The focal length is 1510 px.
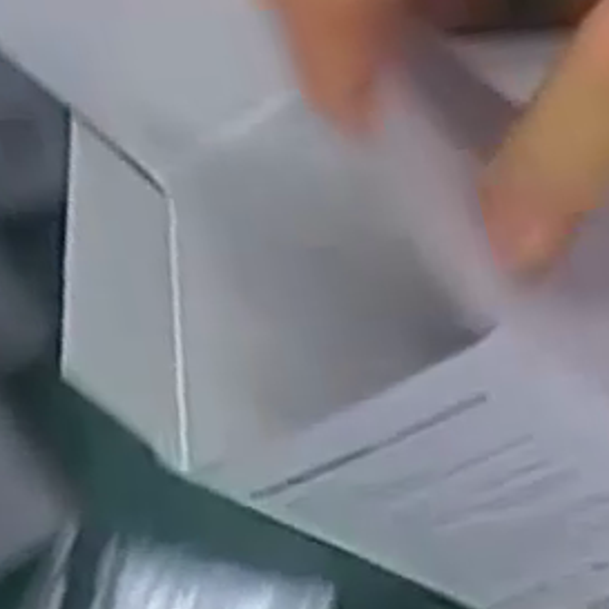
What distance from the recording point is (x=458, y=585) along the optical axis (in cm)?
32.7

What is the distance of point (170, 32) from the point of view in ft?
0.94

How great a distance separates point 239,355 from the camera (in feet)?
1.07

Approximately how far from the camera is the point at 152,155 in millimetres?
313

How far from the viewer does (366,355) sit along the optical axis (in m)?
0.32

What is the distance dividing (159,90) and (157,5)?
0.068 feet

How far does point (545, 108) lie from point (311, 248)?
0.268 feet

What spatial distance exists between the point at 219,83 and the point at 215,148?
0.63 inches

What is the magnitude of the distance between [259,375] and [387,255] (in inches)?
1.55

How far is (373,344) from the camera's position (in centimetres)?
32.3

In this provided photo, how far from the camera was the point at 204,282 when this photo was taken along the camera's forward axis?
1.058 feet

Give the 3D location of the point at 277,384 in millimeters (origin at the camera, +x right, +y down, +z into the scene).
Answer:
(-6, 17, 329)

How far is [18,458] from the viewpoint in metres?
0.49

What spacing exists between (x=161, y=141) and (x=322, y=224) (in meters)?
0.04

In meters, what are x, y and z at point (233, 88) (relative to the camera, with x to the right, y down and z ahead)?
(-0.014, -0.042, 0.296)

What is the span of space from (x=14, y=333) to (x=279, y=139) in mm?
297

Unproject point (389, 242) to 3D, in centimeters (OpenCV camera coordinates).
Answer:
(1.8, -1.3, 31.3)

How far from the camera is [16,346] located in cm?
57.9
